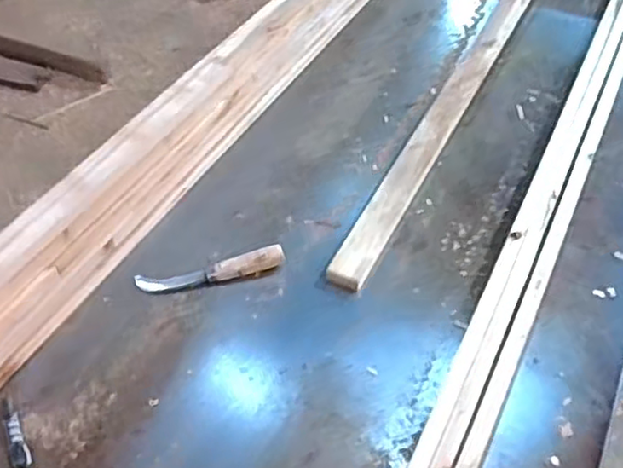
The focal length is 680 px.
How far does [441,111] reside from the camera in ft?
3.37

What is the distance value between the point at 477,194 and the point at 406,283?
0.633 ft

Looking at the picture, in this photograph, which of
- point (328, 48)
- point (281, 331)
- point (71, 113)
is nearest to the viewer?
point (281, 331)

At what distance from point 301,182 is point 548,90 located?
1.504 feet

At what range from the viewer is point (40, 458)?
67.9 centimetres

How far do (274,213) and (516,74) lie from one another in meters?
0.52

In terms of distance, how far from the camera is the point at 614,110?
1.01m

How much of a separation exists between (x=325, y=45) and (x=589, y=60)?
1.434 feet

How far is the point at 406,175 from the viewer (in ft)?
3.03

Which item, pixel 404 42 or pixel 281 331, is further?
pixel 404 42

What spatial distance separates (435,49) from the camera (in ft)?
3.93

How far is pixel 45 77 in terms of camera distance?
2372 millimetres

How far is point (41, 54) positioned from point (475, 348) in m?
2.30

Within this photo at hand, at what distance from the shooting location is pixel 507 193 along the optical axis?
92.7 cm

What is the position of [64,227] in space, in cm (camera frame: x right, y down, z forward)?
(-27.0, -0.7, 73.8)

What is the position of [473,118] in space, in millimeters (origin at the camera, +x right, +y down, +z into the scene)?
(254, -182, 1060)

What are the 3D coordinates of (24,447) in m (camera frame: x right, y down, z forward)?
(-0.289, 0.215, 0.680)

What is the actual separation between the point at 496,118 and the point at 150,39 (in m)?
2.00

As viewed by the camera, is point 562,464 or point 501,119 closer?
point 562,464

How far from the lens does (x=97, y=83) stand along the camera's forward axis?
240.5cm

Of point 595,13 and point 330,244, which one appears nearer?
point 330,244

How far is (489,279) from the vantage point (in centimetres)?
78.1

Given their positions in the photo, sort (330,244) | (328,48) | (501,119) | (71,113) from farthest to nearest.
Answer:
(71,113) → (328,48) → (501,119) → (330,244)
